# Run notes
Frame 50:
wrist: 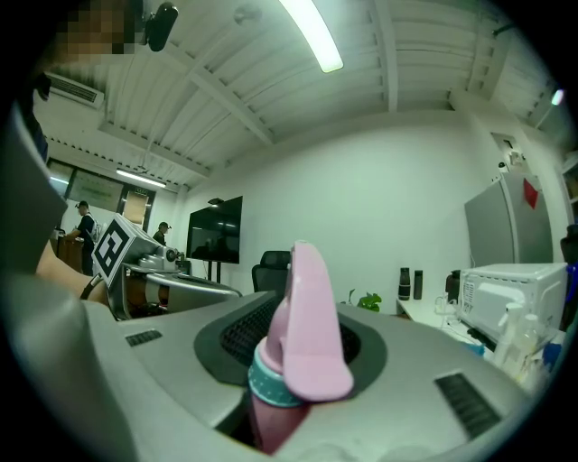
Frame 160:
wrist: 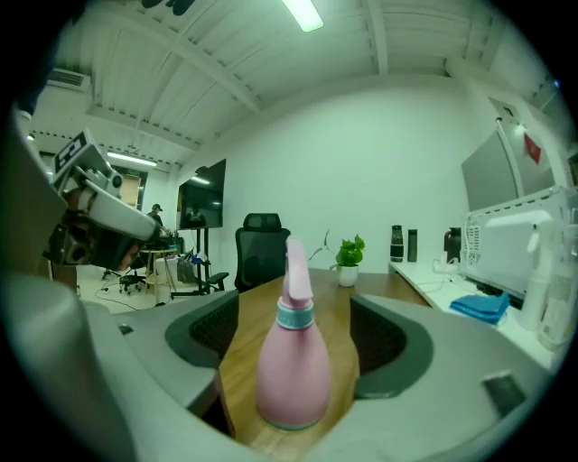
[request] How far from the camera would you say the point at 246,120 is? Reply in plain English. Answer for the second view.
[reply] Measured from the camera, the point at 246,120 is 1.66 metres away.
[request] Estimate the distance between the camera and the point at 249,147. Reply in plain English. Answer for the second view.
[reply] The range from the camera to the point at 249,147 is 1.57 metres.
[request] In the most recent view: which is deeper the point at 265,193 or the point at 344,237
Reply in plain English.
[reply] Between the point at 265,193 and the point at 344,237, the one lying at greater depth is the point at 265,193.
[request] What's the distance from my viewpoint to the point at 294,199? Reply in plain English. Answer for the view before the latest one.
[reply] The distance from the camera to the point at 294,199 comes out to 1.45 metres.
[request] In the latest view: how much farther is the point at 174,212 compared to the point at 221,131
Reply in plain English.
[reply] Along the depth axis, the point at 174,212 lies beyond the point at 221,131 by 0.95 metres.
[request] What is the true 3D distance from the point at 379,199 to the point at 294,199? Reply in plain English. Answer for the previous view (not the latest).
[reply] The point at 379,199 and the point at 294,199 are 0.83 metres apart.
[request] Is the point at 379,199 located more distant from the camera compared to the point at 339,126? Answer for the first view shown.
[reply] nope
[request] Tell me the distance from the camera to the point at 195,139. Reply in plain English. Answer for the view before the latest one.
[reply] The camera depth at the point at 195,139 is 1.76 metres.
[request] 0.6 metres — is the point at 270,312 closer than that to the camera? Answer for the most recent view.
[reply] yep
